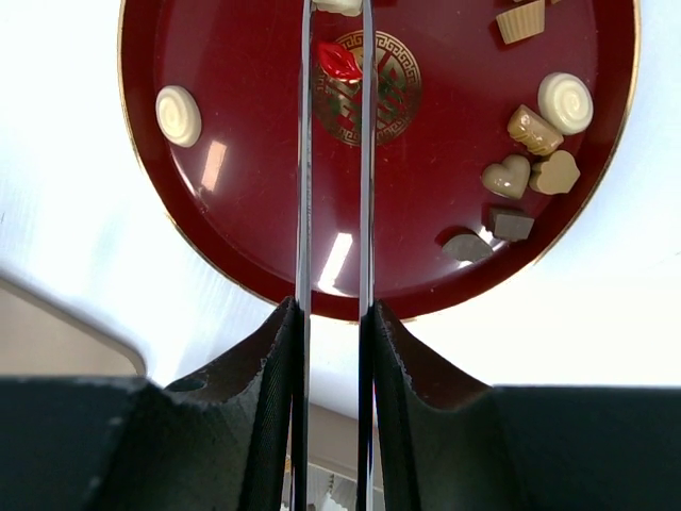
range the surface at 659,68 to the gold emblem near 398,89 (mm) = 156
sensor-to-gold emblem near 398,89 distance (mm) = 260
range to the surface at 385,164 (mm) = 273
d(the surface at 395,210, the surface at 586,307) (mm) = 151
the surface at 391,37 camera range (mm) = 253
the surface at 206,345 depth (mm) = 322
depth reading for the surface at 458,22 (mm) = 248
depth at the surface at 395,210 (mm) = 279
